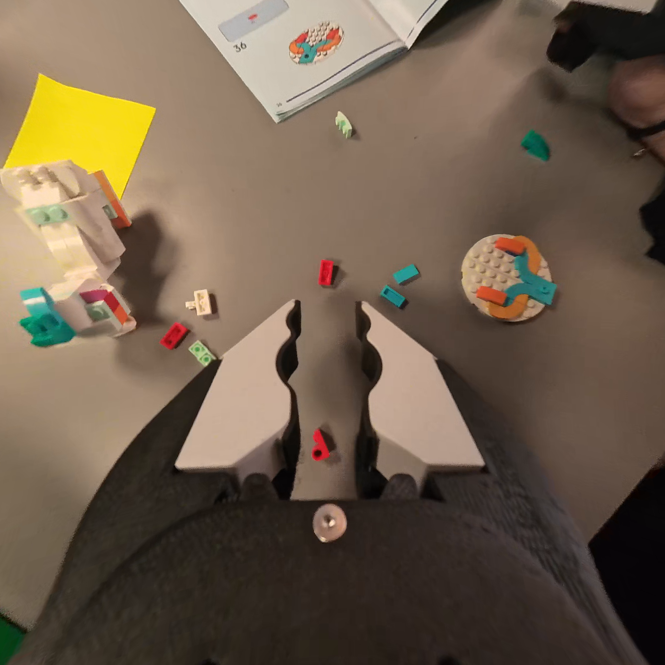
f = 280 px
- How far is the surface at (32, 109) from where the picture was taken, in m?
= 0.193
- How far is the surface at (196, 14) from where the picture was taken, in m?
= 0.215
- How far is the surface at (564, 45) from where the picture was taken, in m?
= 0.188
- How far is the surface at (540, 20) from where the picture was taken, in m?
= 0.241
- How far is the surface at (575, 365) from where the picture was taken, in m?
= 0.192
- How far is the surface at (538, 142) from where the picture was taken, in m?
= 0.210
